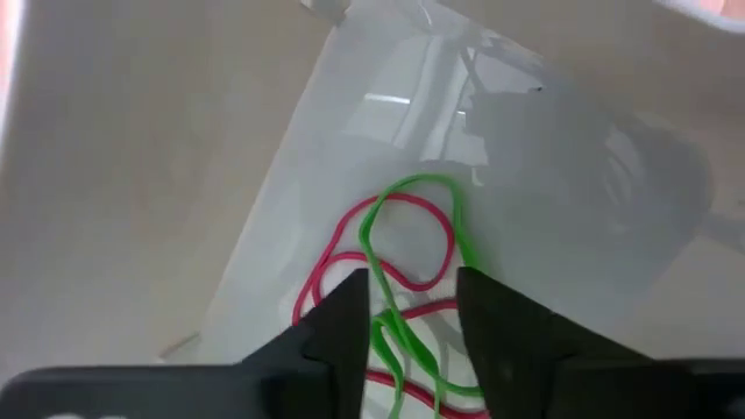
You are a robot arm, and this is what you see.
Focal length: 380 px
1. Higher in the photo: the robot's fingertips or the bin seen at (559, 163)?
the bin seen at (559, 163)
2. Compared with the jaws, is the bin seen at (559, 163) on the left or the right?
right
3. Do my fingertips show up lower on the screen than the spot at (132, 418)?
no
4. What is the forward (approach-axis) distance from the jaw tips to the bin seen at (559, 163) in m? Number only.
0.012
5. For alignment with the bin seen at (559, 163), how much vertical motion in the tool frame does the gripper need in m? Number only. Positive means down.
-0.031
